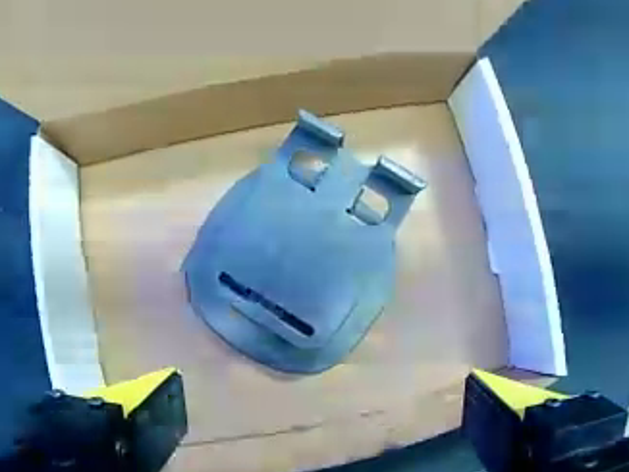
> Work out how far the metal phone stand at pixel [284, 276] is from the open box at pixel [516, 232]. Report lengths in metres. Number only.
0.094
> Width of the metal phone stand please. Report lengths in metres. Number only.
0.079
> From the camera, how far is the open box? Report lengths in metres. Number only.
0.154
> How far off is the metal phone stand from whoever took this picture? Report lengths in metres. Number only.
0.153
